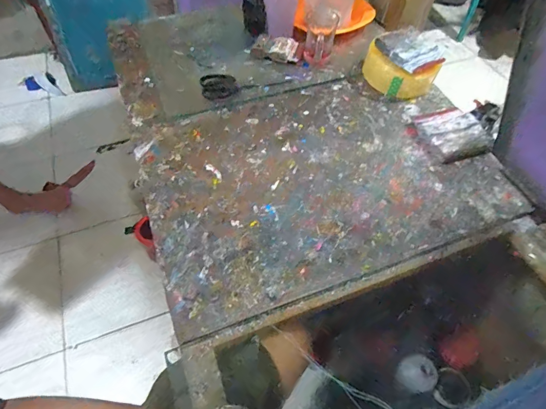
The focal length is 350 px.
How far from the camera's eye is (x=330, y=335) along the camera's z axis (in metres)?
0.851

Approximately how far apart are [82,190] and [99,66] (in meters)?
0.753

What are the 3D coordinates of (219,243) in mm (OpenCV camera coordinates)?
(-82, 60, 531)

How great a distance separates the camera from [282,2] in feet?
2.510

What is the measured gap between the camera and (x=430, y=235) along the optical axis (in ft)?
1.808

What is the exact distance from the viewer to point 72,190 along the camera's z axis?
1268 mm

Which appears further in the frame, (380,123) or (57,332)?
(57,332)

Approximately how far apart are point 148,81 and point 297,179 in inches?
15.81

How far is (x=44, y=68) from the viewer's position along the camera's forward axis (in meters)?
1.651

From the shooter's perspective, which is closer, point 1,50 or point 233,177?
point 233,177

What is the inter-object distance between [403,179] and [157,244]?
1.390ft

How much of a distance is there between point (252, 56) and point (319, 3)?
21.4cm

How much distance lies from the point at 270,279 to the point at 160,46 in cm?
60.6

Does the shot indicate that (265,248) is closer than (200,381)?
No

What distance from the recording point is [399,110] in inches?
27.79

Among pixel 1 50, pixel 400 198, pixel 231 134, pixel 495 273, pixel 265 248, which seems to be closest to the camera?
pixel 265 248

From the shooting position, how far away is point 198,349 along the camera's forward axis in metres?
0.452

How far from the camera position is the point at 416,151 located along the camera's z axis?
2.121ft

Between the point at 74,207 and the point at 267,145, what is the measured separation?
92.8 cm

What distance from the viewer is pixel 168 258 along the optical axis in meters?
0.516

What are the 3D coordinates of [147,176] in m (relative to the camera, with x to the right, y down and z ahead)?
(-0.214, -0.047, 0.596)

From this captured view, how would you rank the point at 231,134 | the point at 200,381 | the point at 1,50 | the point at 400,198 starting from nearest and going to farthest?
the point at 200,381, the point at 400,198, the point at 231,134, the point at 1,50

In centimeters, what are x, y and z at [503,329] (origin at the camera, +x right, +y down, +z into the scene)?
(53.1, 28.8, 80.6)
